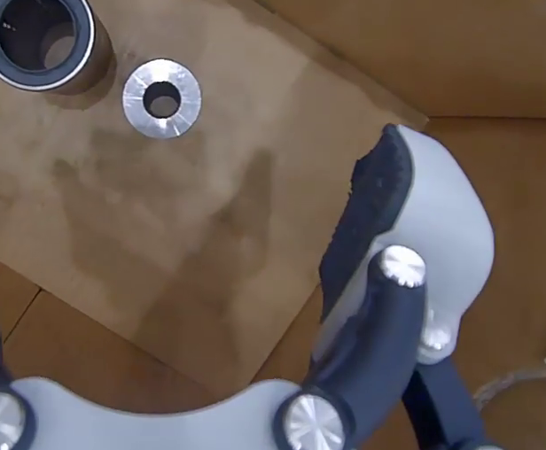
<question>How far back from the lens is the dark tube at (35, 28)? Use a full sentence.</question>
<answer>The distance from the camera to the dark tube at (35, 28) is 0.178 m.</answer>
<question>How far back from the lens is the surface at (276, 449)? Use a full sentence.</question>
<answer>The distance from the camera to the surface at (276, 449) is 0.064 m.</answer>
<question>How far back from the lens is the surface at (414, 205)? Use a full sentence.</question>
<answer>The distance from the camera to the surface at (414, 205) is 0.089 m.</answer>
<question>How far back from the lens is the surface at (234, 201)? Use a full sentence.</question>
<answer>The distance from the camera to the surface at (234, 201) is 0.255 m.</answer>
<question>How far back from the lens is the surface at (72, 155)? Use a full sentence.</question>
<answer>The distance from the camera to the surface at (72, 155) is 0.226 m.</answer>
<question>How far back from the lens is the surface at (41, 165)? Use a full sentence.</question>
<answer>The distance from the camera to the surface at (41, 165) is 0.224 m.</answer>
